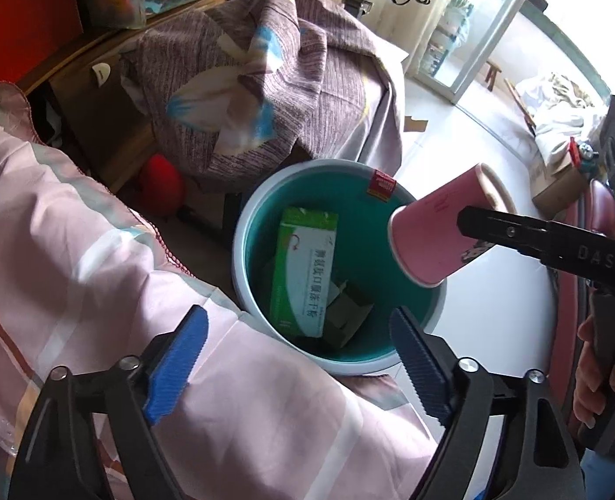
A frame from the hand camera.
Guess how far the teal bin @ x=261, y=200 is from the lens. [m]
0.265 meters.
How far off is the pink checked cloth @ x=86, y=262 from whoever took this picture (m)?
0.127 meters.
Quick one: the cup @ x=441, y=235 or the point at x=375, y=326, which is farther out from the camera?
The point at x=375, y=326.
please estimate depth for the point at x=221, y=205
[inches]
27.2 inches.
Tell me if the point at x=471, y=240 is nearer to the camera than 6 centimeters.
No.
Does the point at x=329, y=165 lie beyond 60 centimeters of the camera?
No.
